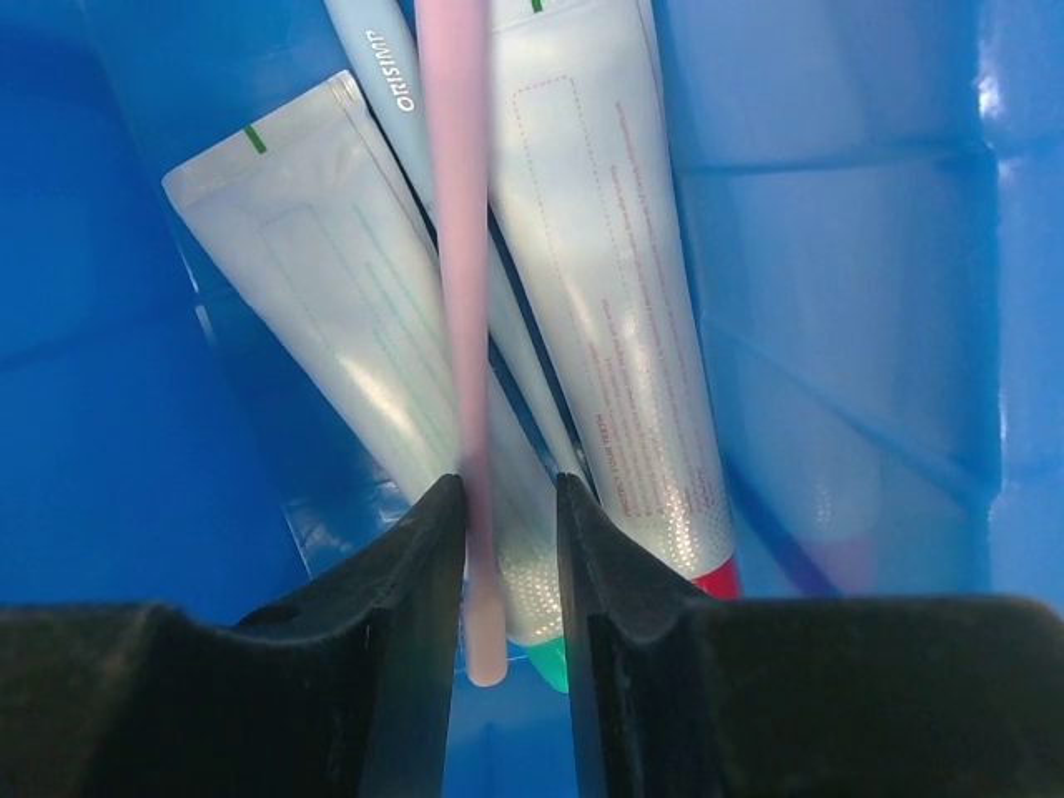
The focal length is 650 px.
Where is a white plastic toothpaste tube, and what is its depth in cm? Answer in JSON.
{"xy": [582, 183], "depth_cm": 14.5}
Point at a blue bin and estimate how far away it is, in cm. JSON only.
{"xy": [870, 145], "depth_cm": 7.9}
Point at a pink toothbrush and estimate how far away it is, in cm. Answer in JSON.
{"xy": [453, 25], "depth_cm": 13.4}
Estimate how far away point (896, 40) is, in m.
0.070
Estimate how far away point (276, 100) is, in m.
0.150
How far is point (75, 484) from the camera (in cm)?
11.9
